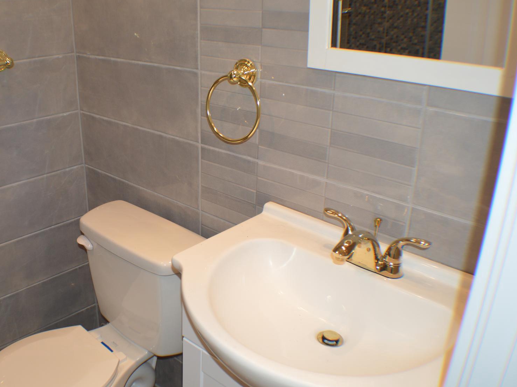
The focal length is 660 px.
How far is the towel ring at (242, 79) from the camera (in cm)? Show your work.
Edge pixels: (236, 61), (243, 143)
True span: about 19.5 cm
Span in the image = sqrt((243 - 236)^2 + (143 - 61)^2) = 82 px
Depth = focal length * true span / span in the image = 660 * 19.5 / 82 = 157.0 cm
